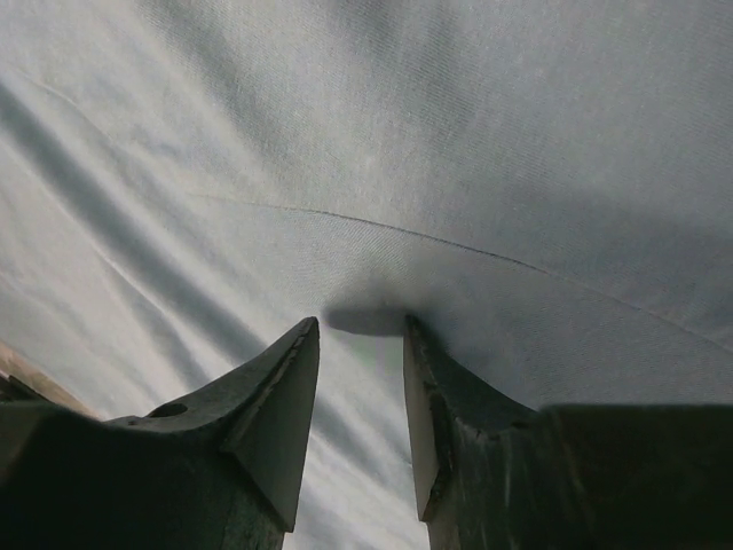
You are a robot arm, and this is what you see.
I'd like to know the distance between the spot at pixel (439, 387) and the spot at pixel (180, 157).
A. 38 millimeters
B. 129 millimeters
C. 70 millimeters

B

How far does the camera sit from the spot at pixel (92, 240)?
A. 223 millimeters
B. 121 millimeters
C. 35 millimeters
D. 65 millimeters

A

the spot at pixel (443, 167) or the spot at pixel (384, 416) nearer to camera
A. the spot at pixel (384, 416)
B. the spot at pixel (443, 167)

B

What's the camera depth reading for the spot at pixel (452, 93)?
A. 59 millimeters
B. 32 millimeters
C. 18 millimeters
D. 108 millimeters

D

